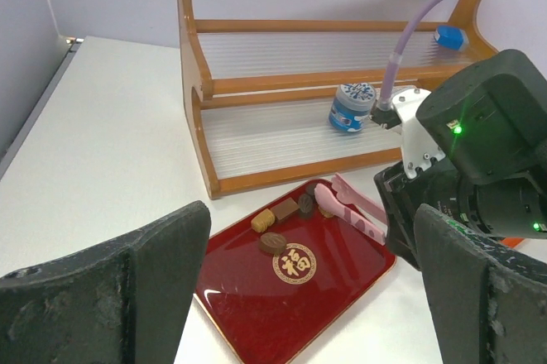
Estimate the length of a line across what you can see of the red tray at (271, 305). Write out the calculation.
Real size ≈ 21.0 cm
Edge pixels: (218, 328), (340, 219)
Size in pixels = √((340 - 218)² + (328 - 219)²) = 164 px
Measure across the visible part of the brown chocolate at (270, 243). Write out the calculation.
Real size ≈ 3.4 cm
Edge pixels: (259, 243), (286, 243)
Size in pixels = 286 - 259 = 27 px
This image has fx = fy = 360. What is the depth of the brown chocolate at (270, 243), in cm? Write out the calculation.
Distance from the camera = focal length · real size / size in pixels = 360 · 3.4 / 27 = 45.3 cm
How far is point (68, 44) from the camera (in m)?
0.64
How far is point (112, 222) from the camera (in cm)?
43.1
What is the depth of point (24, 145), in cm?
47.1
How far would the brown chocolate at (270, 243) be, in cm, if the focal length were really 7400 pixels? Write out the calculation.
Distance from the camera = focal length · real size / size in pixels = 7400 · 3.4 / 27 = 931.9 cm
